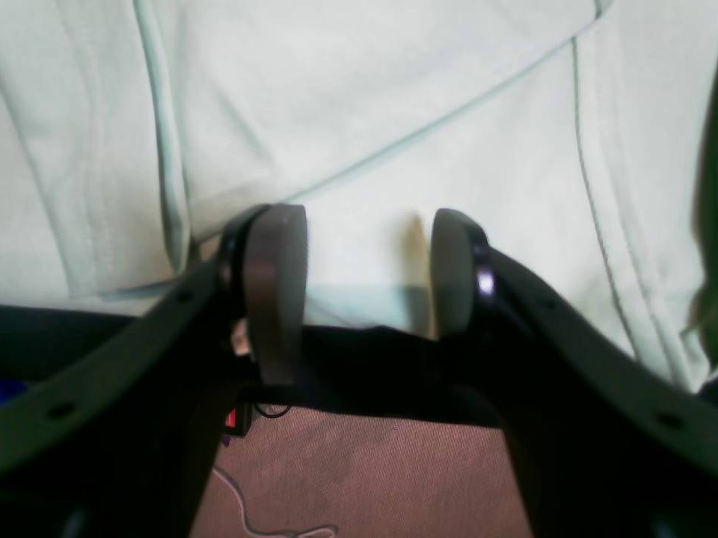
The spot at pixel (185, 185) is at a depth of 4.5 inches.
The photo places the spot at pixel (715, 385) at a depth of 5.5 inches.
Measured in 3D, the distance from the spot at pixel (715, 385) to the spot at pixel (602, 206) is 3.2 inches.
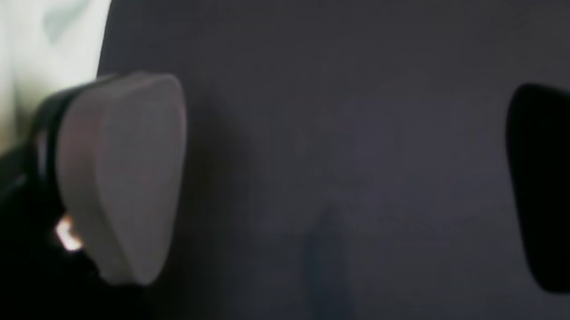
The spot at pixel (162, 37) is at a depth of 8.2 inches.
The photo places the spot at pixel (185, 215) at a depth of 8.2 inches.
Measured in 3D, the distance from the spot at pixel (476, 277) to the spot at pixel (13, 177) is 8.4 inches.
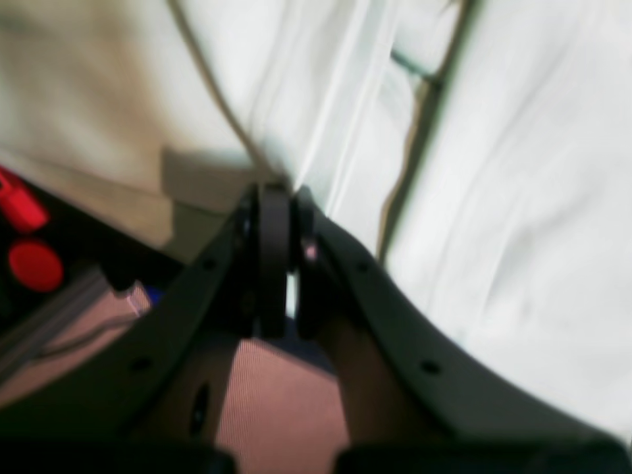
The spot at pixel (87, 41) is at a depth of 5.0 inches.
The photo places the spot at pixel (424, 103) at a depth of 5.5 inches.
Measured in 3D, the distance from the spot at pixel (424, 103) to the spot at pixel (451, 294) is 3.0 inches.
